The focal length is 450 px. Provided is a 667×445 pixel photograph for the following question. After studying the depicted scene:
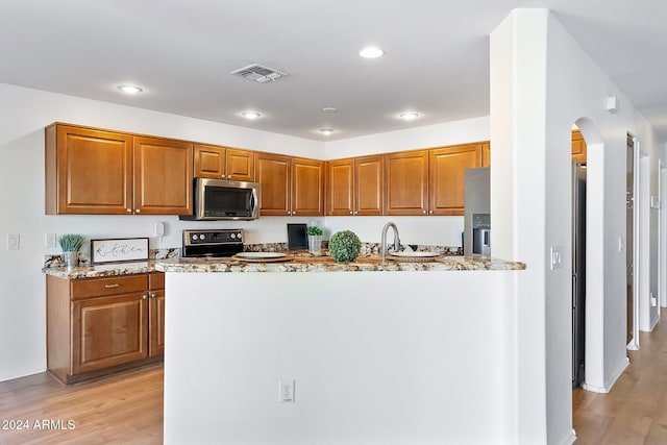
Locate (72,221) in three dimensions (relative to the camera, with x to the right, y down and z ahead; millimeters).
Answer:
(-2270, -9, 3916)

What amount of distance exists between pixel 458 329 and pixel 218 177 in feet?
10.2

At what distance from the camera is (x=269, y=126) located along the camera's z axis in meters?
5.11

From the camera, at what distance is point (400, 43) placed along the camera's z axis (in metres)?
2.71

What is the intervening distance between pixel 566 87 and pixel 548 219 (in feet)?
2.69

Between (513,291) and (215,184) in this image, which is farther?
(215,184)

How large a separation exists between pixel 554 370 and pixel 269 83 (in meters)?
2.75

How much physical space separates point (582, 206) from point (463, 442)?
2.02 metres

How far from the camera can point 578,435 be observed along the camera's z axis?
269cm

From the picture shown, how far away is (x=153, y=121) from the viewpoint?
4.39m

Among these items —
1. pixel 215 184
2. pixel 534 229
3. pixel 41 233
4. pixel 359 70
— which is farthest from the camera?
pixel 215 184

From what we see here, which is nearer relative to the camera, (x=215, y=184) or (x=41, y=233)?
(x=41, y=233)

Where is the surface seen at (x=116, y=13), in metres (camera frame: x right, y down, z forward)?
(-1.12, -1.08, 2.33)

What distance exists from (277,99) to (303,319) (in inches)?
88.4

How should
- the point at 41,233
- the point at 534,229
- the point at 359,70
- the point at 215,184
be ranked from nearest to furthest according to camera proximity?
the point at 534,229
the point at 359,70
the point at 41,233
the point at 215,184

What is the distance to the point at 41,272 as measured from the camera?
3.78 meters

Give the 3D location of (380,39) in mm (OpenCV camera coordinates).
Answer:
(279, -1081, 2654)

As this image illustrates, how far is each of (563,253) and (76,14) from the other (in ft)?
9.58

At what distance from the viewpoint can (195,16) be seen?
93.1 inches

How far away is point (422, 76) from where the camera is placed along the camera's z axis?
3.32 metres

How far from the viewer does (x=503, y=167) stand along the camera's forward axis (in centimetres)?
240

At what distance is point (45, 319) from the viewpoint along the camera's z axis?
3803mm

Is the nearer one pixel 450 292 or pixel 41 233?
pixel 450 292
